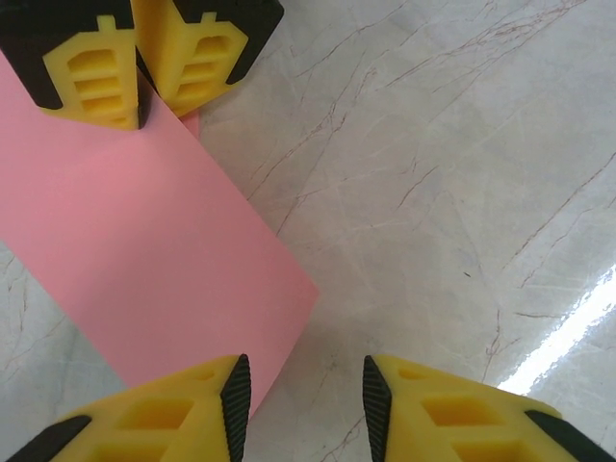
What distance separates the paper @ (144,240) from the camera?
about 0.143 metres

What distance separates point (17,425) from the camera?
about 0.156 metres

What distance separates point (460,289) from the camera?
about 0.122 metres

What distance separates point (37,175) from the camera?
about 0.157 metres

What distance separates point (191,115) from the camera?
about 0.150 metres

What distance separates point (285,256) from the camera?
about 0.133 metres

